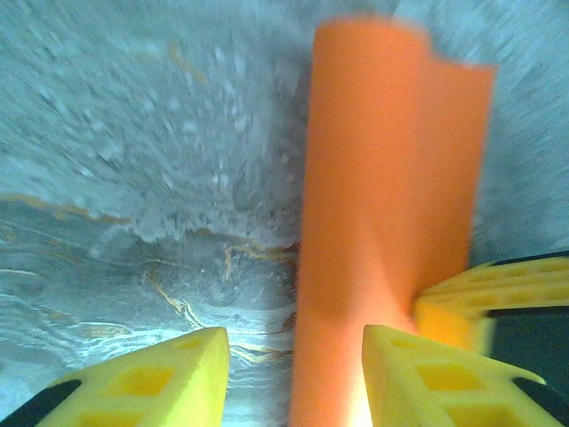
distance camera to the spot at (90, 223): 0.101 metres
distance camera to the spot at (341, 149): 0.117 metres
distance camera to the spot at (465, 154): 0.141 metres
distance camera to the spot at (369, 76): 0.112 metres
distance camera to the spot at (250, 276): 0.121 metres
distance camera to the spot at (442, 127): 0.134 metres
